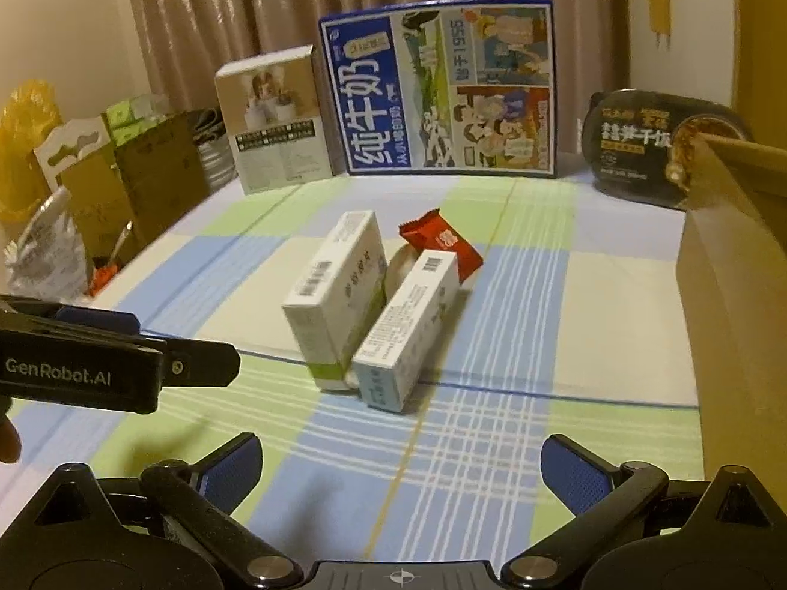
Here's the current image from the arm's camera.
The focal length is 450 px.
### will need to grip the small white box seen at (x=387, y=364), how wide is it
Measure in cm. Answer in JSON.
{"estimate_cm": 4.0}

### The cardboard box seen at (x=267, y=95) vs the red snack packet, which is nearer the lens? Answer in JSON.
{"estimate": "red snack packet"}

